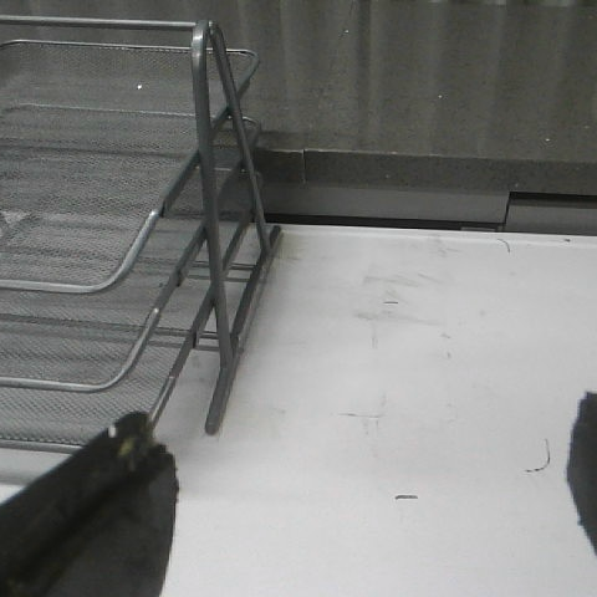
The Euclidean distance from the gripper fingertips to the rack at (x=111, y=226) is 13 inches.
